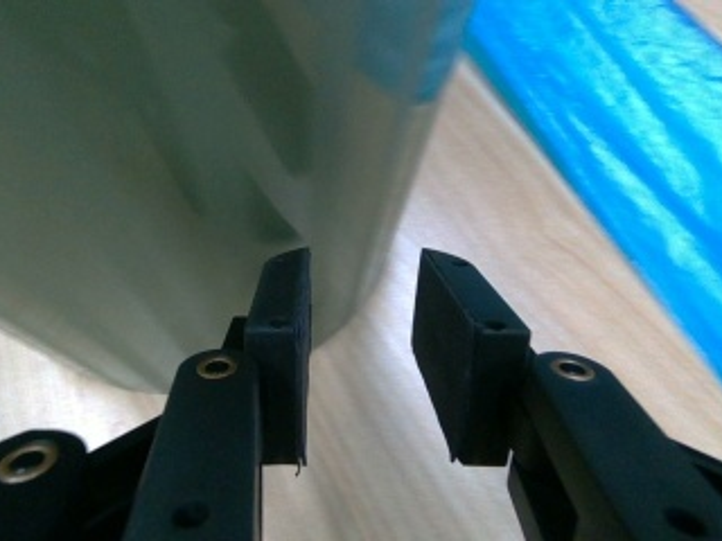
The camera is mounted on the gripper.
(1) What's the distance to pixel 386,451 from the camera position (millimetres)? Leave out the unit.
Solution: 159
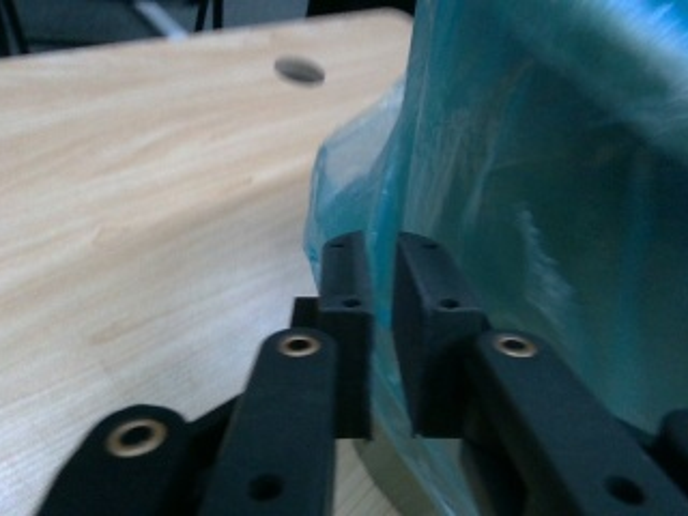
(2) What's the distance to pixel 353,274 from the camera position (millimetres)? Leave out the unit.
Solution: 94
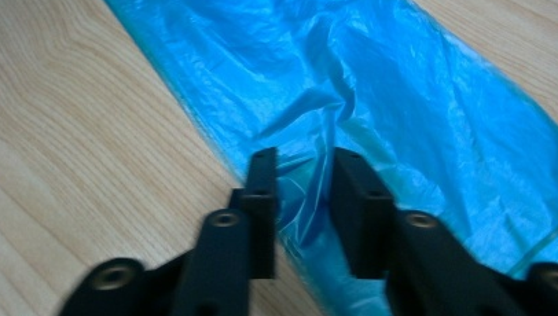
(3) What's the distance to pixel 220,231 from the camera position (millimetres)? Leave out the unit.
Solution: 66
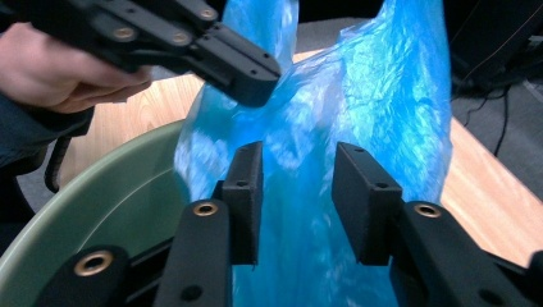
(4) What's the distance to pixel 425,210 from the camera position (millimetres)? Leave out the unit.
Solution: 68
